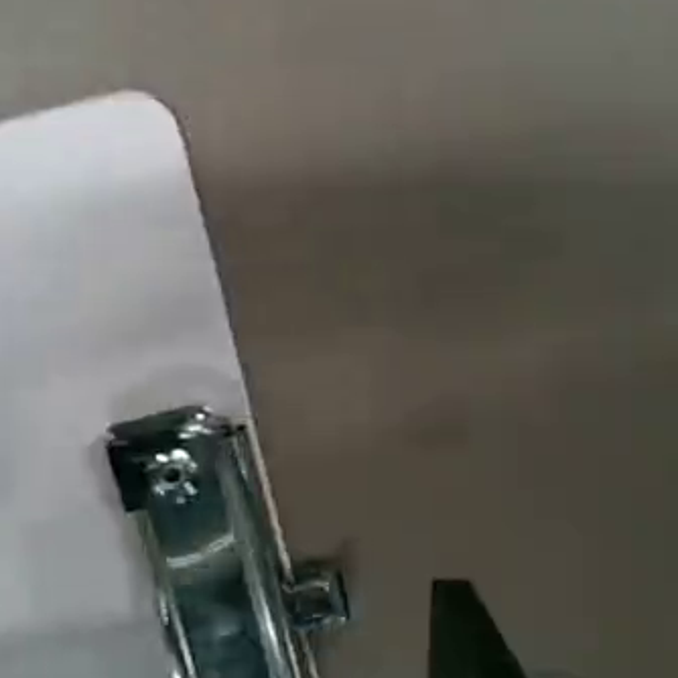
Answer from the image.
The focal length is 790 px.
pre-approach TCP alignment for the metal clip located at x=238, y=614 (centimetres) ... right 0.7 and down 1.0
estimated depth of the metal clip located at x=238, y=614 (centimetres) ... 16.7
